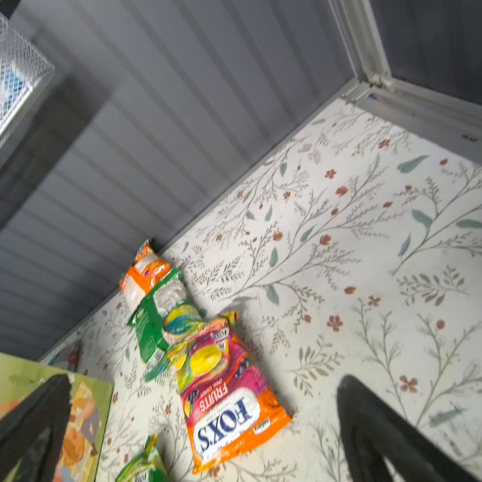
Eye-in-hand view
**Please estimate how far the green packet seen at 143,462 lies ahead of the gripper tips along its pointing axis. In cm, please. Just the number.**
12.3

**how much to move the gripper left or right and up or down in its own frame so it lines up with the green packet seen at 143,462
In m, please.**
left 0.073; down 0.308

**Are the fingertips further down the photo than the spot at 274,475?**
no

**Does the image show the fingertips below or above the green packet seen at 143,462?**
above

